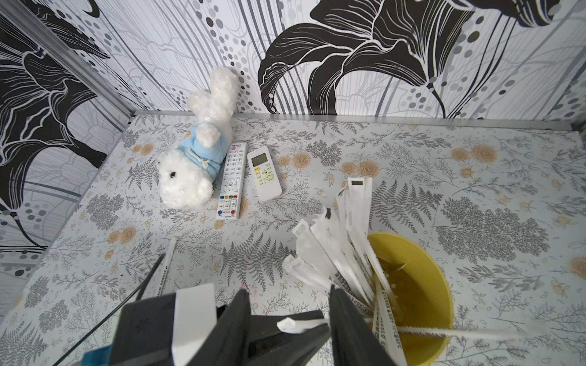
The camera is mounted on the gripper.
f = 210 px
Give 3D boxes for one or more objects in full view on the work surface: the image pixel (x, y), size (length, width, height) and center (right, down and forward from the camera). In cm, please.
1. white plush toy: [187, 172]; [28.0, 15.2, 13.6]; [-20.7, -8.3, 46.4] cm

